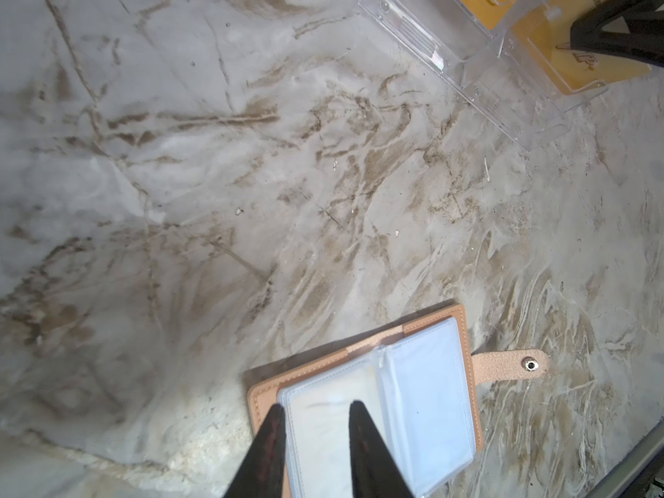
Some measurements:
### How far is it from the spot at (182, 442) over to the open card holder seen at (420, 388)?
134 mm

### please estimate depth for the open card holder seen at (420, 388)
174 mm

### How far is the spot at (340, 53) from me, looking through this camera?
172 mm

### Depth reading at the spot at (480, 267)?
223 mm

